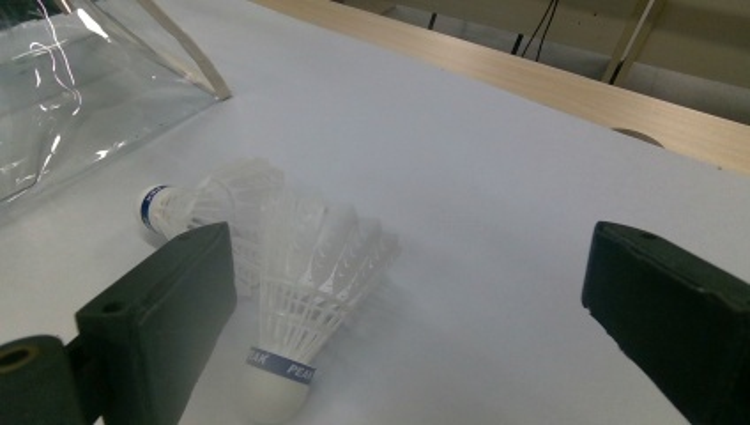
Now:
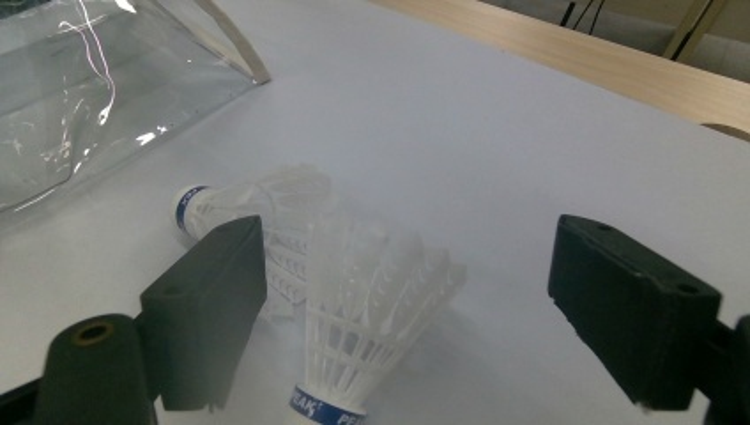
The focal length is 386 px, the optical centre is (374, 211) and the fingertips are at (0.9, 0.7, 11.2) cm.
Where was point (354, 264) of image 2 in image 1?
[299, 234]
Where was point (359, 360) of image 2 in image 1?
[305, 318]
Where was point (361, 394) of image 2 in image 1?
[310, 348]
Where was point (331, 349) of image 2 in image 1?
[281, 309]
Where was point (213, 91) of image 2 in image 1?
[176, 106]
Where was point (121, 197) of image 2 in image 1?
[85, 202]
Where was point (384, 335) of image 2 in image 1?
[326, 293]
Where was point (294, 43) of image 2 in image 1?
[254, 64]
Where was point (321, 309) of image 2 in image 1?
[272, 275]
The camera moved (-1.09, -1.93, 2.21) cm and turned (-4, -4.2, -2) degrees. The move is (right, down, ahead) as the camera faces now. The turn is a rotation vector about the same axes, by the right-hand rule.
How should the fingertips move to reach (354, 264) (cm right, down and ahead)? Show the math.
In image 1: (299, 234)
Lens distortion: small
With the camera's turn undone = (299, 234) rotated by (4, 4.2, 2) degrees = (328, 205)
Shift in y = 205 - 264 = -59 px
Pixels from centre = 205 - 211 = -6 px
Depth = (focal length * move down - pixels from centre * move ahead) / shift = (386 * (-1.93) - (-6) * 2.21) / (-59) = (-744.98 - (-13.26)) / (-59) = -731.72 / (-59) = 12.4 cm
Right of the camera = (x - centre x) * depth / focal length = (354 - 374) * 12.4 / 386 = -0.6 cm
Down from the camera = (y - centre y) * depth / focal length = (264 - 211) * 12.4 / 386 = 1.7 cm
From the fingertips = (right, down, depth) - fingertips = (-0.6, 1.7, 12.4) - (0.9, 0.7, 11.2) = (-1.5, 1.0, 1.2) cm
Between the fingers? maybe
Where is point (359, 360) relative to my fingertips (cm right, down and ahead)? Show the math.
In image 1: (305, 318)
Lens distortion: small
With the camera's turn undone = (305, 318) rotated by (4, 4.2, 2) degrees = (332, 287)
Shift in y = 287 - 360 = -73 px
Pixels from centre = 287 - 211 = 76 px
Depth = (focal length * move down - pixels from centre * move ahead) / shift = (386 * (-1.93) - 76 * 2.21) / (-73) = (-744.98 - 167.96) / (-73) = -912.94 / (-73) = 12.5 cm
Right of the camera = (x - centre x) * depth / focal length = (359 - 374) * 12.5 / 386 = -0.5 cm
Down from the camera = (y - centre y) * depth / focal length = (360 - 211) * 12.5 / 386 = 4.8 cm
From the fingertips = (right, down, depth) - fingertips = (-0.5, 4.8, 12.5) - (0.9, 0.7, 11.2) = (-1.4, 4.1, 1.3) cm
Between the fingers? no
